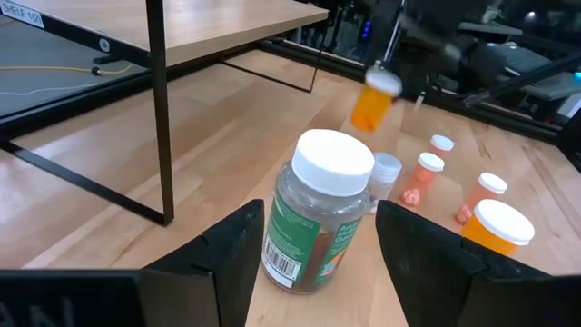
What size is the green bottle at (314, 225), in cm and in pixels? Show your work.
True span ≈ 12.1 cm
Endpoints: (300, 293), (335, 131)
Span in the image = √((335 - 300)² + (293 - 131)²) = 166 px
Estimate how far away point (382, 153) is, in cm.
29.9
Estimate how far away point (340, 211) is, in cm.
18.0
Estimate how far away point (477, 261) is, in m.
0.062
